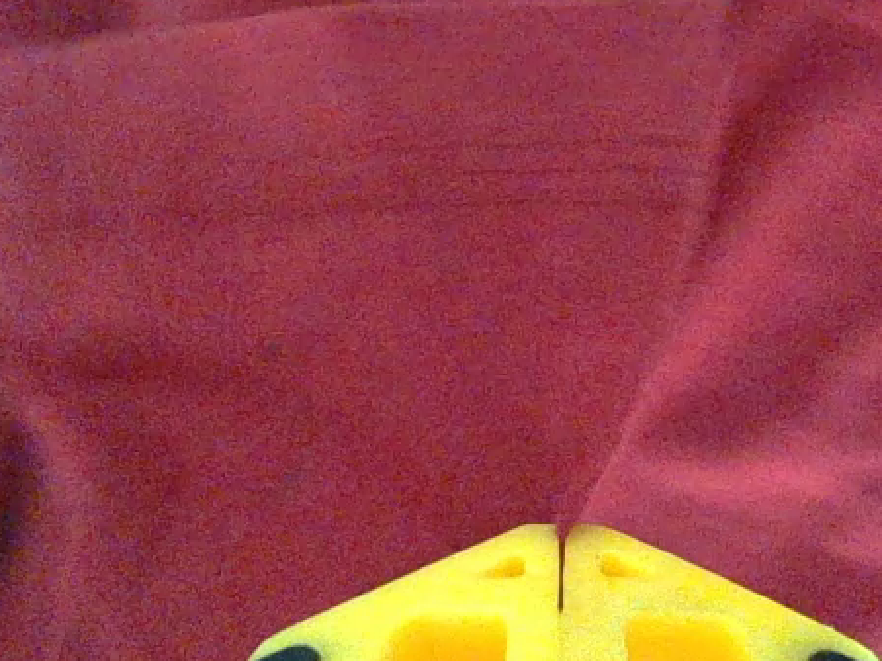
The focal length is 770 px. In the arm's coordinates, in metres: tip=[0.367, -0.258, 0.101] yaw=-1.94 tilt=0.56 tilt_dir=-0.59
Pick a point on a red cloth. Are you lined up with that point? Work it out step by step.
Red cloth: at (763, 257)
Going straight down, the gripper lands at: (516, 470)
Gap right in the picture ≈ 0.059 m
Gap up in the picture ≈ 0.051 m
Picture right, in the arm's axes = (cos(yaw), sin(yaw)) = (cos(-1.94), sin(-1.94)) = (-0.361, -0.933)
Picture up, in the arm's axes = (-sin(yaw), cos(yaw)) = (0.933, -0.361)
Move = gap right × picture right + gap up × picture up = 0.059 × (-0.361, -0.933) + 0.051 × (0.933, -0.361) = (0.026, -0.073) m
New position = tip + move = (0.367, -0.258) + (0.026, -0.073) = (0.393, -0.331) m
Length of the move = √(0.026² + (-0.073)²) = 0.077 m
Lined up (within 0.02 m)? 0.077 ≥ 0.02, so no
